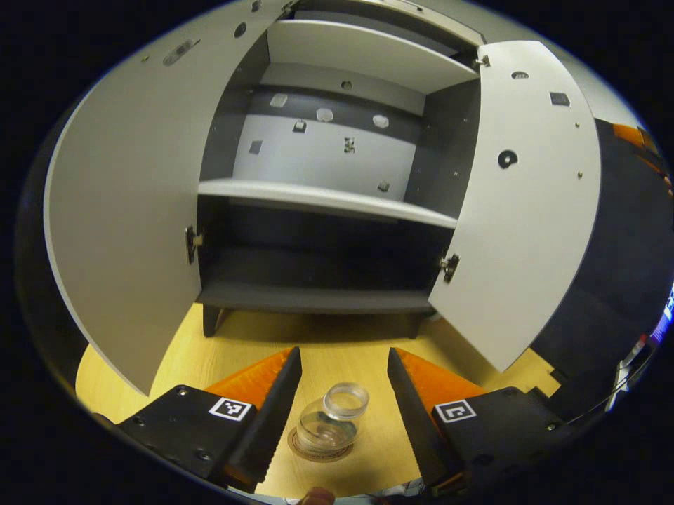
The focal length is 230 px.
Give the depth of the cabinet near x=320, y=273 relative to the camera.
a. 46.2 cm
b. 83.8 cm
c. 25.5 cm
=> a.
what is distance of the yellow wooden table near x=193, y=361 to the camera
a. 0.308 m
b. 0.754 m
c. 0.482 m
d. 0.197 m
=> a.
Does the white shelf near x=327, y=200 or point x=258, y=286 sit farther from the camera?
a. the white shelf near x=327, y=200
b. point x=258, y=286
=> b.
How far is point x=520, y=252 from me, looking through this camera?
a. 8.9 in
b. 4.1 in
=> a.
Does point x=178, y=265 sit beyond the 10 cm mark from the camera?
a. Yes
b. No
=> a.
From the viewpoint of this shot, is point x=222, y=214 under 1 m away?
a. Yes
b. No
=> a.
